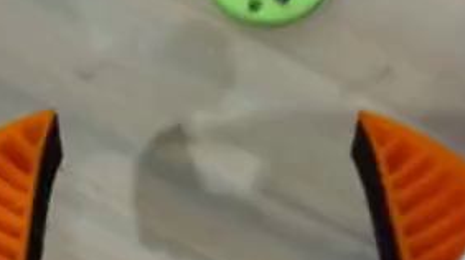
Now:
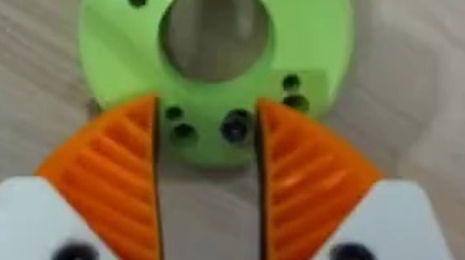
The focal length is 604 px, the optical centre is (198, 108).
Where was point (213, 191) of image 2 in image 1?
[258, 48]
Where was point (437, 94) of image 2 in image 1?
out of view
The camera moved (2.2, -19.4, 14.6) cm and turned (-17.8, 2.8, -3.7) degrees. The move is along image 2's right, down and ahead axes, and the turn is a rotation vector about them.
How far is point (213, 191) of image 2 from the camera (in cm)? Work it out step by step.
Same point in image 1: (258, 48)
Lens distortion: small
Without the rotation = (258, 48) rotated by (17.8, -2.8, 3.7) degrees = (242, -150)
Parallax in y = -150 − 191 = -341 px
Pixels from centre = -150 − 108 = -258 px
Depth = (focal length × move down − pixels from centre × move ahead) ÷ parallax = (604 × (-19.4) − (-258) × 14.6) ÷ (-341) = (-11717.6 − (-3766.8)) ÷ (-341) = -7950.8 ÷ (-341) = 23.3 cm
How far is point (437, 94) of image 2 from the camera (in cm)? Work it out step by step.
Same point in image 1: out of view, so can't triangulate
Estimated depth ≈ 22.2 cm
